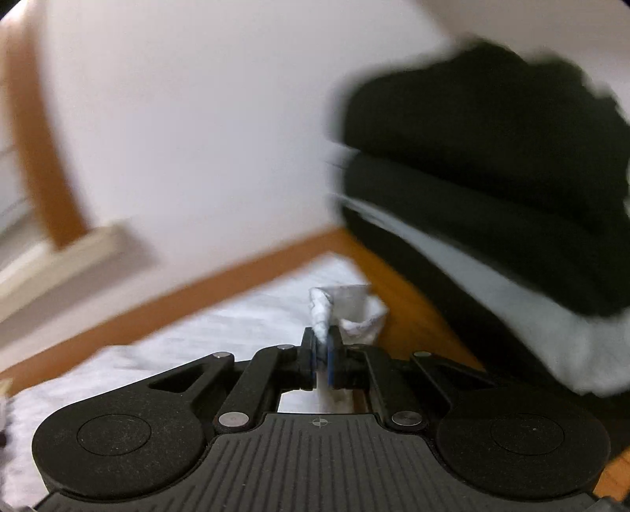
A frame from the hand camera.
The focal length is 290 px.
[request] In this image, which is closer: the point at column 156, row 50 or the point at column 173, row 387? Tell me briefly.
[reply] The point at column 173, row 387 is nearer the lens.
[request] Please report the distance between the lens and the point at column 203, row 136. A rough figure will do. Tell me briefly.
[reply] Its depth is about 27 cm.
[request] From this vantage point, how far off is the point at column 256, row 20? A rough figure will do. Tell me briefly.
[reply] Its depth is about 23 cm.
